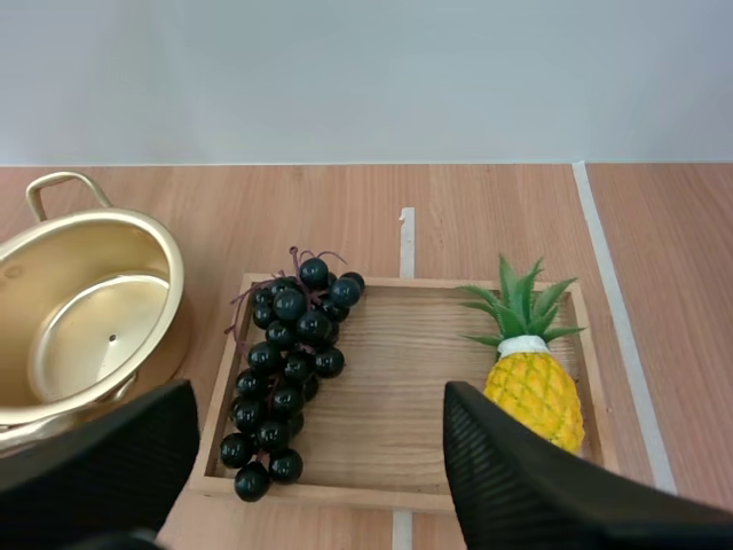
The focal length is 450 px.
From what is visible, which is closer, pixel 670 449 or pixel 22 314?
pixel 670 449

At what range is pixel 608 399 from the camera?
1.008ft

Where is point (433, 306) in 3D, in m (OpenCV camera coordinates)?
(0.048, 0.021, 0.347)

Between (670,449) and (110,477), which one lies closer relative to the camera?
(110,477)

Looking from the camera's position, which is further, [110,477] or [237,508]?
[237,508]

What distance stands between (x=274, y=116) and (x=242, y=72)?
48mm

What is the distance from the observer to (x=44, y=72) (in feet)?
1.233

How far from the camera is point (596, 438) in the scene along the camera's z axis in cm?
27.7

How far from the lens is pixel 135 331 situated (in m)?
0.358

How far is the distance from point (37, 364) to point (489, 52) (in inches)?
16.71

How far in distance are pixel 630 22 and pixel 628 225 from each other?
0.520 ft

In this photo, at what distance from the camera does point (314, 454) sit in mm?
294

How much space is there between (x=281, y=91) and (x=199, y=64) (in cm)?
6.7

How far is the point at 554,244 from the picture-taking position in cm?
37.9

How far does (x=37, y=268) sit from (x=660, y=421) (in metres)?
0.466

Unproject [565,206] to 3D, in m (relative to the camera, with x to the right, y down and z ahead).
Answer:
(0.175, -0.066, 0.401)

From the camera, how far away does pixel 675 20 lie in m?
0.310

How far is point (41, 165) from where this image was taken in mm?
479

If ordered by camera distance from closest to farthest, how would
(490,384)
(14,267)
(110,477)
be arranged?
(110,477), (490,384), (14,267)

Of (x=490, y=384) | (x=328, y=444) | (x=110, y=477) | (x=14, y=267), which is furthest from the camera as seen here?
(x=14, y=267)

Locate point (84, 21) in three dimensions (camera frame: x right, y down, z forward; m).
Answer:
(-0.218, -0.196, 0.334)

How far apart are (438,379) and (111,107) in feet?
1.240

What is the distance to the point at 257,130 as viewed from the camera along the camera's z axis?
1.375 feet
